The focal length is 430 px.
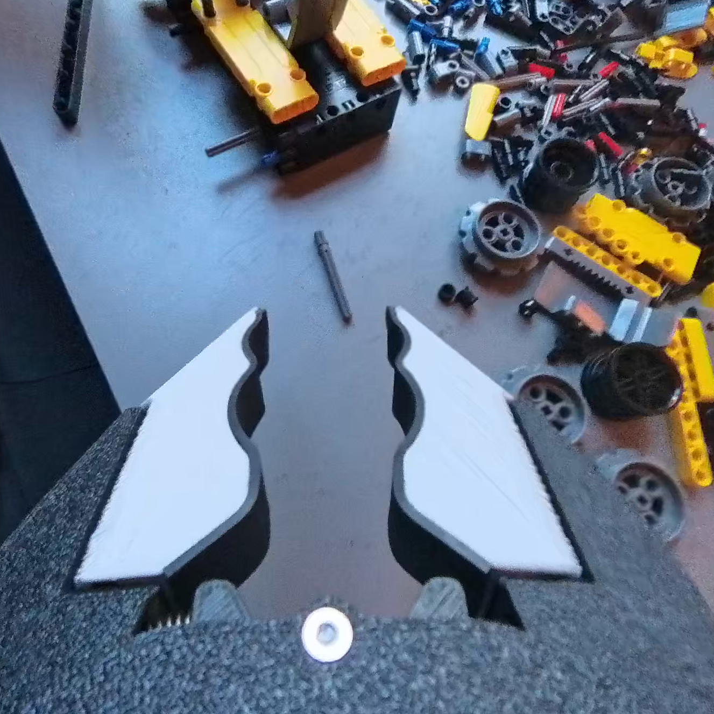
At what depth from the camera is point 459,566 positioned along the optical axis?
0.217 ft

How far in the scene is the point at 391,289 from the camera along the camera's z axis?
198 millimetres

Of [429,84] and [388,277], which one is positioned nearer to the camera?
[388,277]

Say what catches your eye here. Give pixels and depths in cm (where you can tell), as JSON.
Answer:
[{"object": "dark thin axle", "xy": [332, 277], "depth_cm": 19.1}, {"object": "black beam", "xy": [72, 20], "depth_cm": 20.8}, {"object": "model", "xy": [284, 25]}]

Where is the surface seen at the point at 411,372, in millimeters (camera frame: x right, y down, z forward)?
(13, 3, 105)

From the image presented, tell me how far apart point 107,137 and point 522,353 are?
0.716 ft

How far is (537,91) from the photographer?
0.808 feet

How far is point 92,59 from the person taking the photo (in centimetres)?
21.1

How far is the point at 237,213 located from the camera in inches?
7.81

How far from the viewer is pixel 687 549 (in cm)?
18.3

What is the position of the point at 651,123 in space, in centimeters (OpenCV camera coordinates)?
(15.7, -12.5, 24.2)

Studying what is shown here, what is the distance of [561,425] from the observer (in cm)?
18.1

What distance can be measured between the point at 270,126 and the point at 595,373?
0.580 feet

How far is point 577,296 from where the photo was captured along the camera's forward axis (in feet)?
0.64

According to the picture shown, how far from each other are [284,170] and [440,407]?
15.5cm

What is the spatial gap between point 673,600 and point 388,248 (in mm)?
168

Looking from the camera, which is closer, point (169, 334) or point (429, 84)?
point (169, 334)
